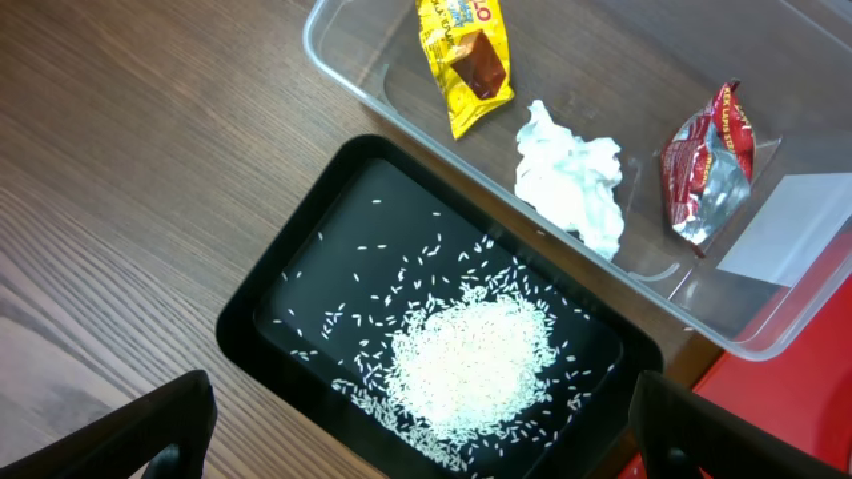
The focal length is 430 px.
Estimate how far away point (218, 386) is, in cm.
33.9
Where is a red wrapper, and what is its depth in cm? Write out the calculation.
Position in the image: (708, 152)
Edge pixels: (678, 132), (749, 194)
Apparent span = √((749 − 678)² + (194 − 132)²) = 94 px
Real span ≈ 6.1 cm
Distance = focal length × real span ÷ apparent span = 430 × 6.1 ÷ 94 = 27.9 cm
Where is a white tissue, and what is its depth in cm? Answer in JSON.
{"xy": [569, 168], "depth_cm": 29.6}
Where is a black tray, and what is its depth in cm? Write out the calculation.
Position in the image: (380, 204)
Edge pixels: (359, 454), (517, 241)
Apparent span = √((517 − 359)² + (454 − 241)²) = 265 px
Real span ≈ 20.1 cm
Distance = focal length × real span ÷ apparent span = 430 × 20.1 ÷ 265 = 32.6 cm
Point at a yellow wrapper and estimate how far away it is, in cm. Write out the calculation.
Position in the image: (454, 19)
Edge pixels: (432, 71), (508, 52)
Apparent span = √((508 − 432)² + (71 − 52)²) = 78 px
Real span ≈ 5.3 cm
Distance = focal length × real span ÷ apparent span = 430 × 5.3 ÷ 78 = 29.2 cm
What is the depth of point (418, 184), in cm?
32.9
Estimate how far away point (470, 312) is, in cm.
33.1
